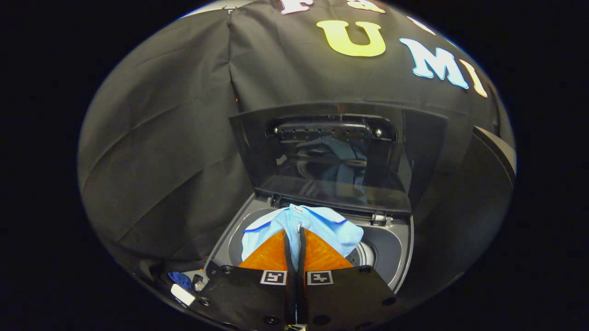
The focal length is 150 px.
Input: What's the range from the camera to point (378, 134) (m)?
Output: 0.167 m, roughly.
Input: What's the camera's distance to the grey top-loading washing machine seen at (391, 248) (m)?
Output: Its depth is about 0.205 m.
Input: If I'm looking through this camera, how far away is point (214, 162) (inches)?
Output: About 23.8 in.
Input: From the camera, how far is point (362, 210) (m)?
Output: It's 0.257 m away.
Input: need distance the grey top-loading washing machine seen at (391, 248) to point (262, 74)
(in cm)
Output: ~82.5 cm
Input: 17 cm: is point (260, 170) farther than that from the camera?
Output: yes
